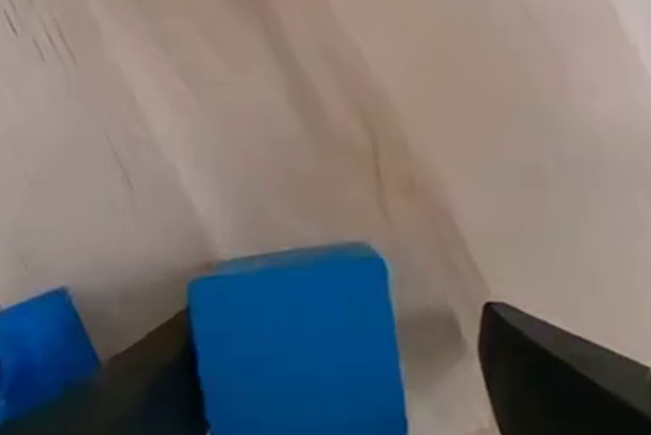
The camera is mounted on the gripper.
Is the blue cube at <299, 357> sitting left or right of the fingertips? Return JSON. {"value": "left"}
